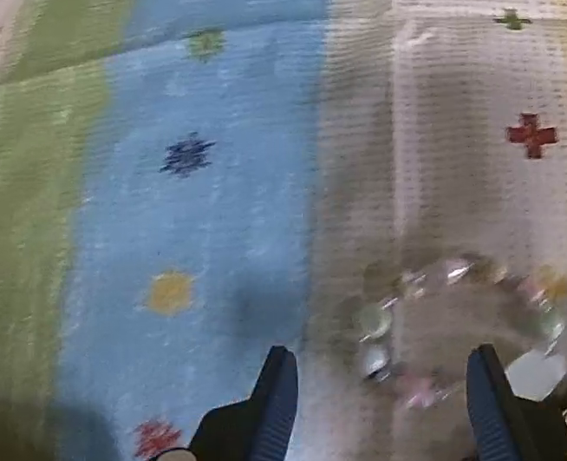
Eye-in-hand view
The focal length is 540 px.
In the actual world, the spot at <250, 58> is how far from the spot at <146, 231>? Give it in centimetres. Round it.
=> 9 cm.
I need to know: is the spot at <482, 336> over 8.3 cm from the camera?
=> Yep.
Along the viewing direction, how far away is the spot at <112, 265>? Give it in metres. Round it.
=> 0.23 m.
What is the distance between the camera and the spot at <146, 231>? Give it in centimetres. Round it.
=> 23 cm.
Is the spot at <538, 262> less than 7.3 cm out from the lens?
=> Nope.
